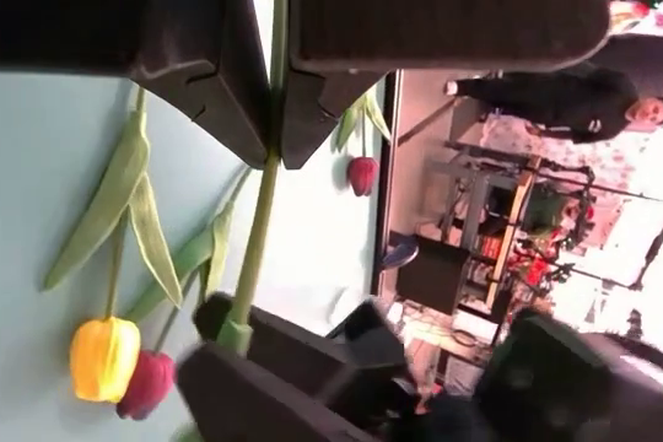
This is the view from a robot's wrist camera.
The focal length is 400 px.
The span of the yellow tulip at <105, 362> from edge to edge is 0.035m.
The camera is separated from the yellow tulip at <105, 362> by 0.214m.
